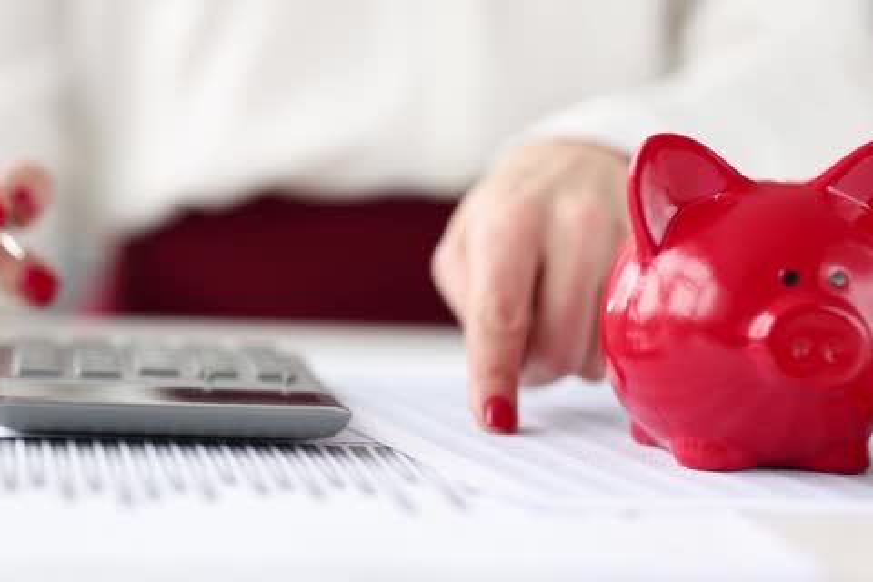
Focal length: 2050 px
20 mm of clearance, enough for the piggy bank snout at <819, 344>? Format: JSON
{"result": false}
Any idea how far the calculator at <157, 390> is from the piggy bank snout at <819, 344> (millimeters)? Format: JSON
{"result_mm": 230}
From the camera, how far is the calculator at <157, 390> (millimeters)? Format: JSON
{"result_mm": 723}
